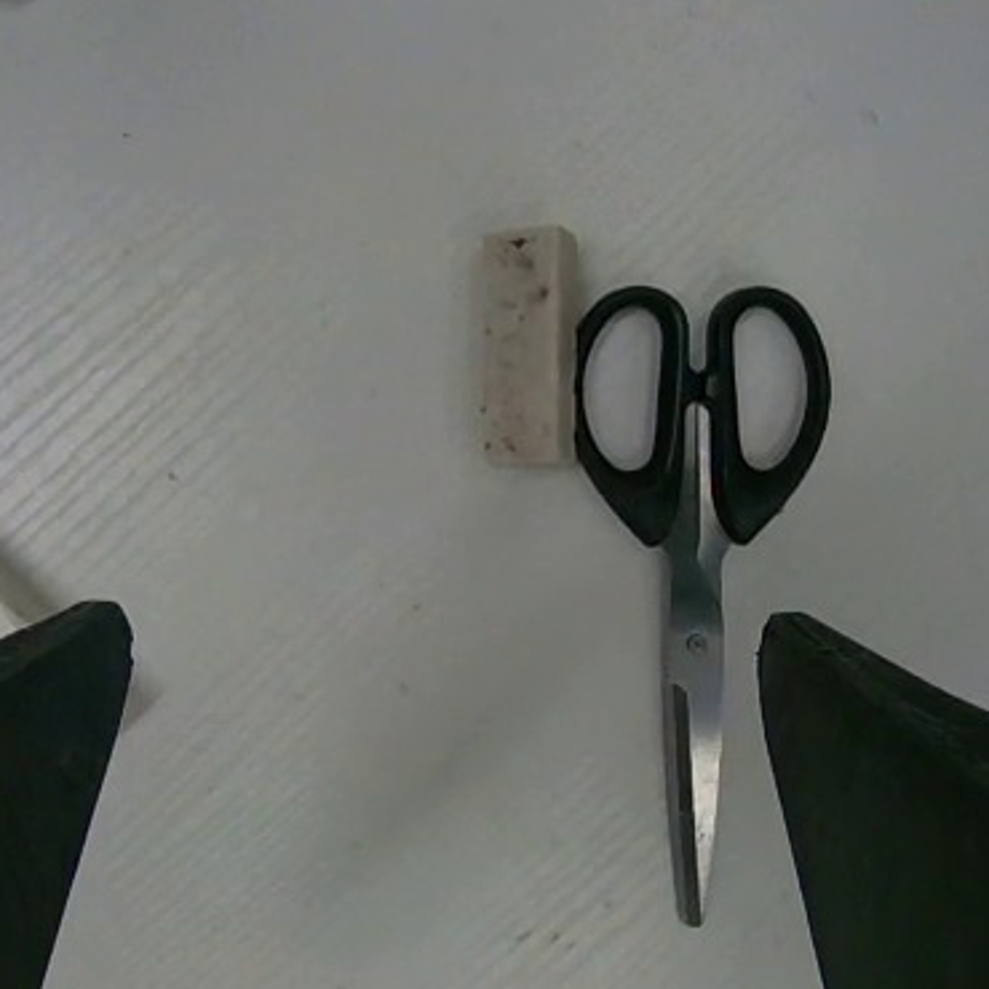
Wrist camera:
Moving left or right — which one takes the gripper away from the black-handled scissors?
left
With the speckled beige eraser as reference, answer right or left: where is the black-handled scissors in the image?
right
Would 7 cm of travel straight ahead put the fingertips further forward than the speckled beige eraser? (Y/N)
N
in the photo, does the black-handled scissors have to go down or up to get to the speckled beige eraser?
up
